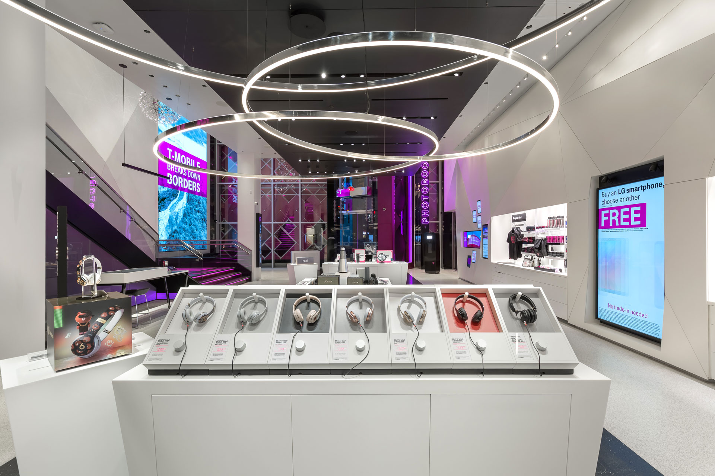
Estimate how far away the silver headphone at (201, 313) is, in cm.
188.9
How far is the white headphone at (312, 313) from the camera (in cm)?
186.3
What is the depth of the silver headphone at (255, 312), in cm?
189.3
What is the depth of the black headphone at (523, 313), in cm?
188.2
